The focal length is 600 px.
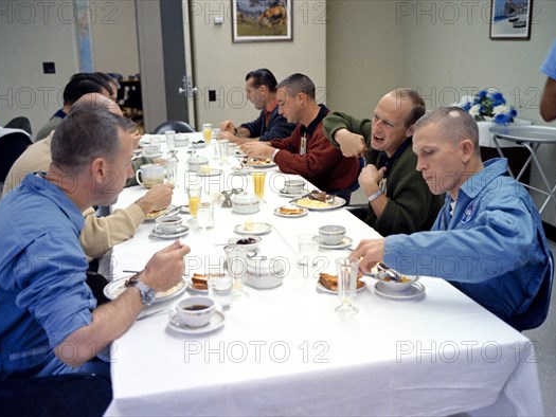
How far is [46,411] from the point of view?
1446 mm

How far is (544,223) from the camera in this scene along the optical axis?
179 inches

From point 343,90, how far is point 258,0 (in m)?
1.46

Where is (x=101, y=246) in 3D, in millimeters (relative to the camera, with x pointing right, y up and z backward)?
(-638, -136, -2162)

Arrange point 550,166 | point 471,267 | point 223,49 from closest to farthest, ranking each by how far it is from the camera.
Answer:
1. point 471,267
2. point 550,166
3. point 223,49

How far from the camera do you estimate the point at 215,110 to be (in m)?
6.34

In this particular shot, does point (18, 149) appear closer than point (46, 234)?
No

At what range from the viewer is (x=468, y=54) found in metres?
5.51

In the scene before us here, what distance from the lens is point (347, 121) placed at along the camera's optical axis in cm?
339

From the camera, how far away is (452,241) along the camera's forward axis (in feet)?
5.22

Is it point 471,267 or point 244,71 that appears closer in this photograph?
point 471,267

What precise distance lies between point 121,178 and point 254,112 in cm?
491

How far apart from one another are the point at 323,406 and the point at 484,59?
4639mm

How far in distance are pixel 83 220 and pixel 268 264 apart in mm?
537

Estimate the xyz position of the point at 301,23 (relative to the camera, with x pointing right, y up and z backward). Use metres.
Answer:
(0.25, 1.94, -6.26)

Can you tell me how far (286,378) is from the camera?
1.29 meters

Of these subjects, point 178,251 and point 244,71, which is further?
point 244,71

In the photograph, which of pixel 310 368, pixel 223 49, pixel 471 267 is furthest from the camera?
pixel 223 49

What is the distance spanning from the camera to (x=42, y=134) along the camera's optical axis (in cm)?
364

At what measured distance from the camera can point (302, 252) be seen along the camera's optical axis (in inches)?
74.0

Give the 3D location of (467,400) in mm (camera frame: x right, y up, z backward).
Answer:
(457, -463, -1430)

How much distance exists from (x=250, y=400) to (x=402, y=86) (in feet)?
20.4

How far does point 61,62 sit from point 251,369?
6864mm
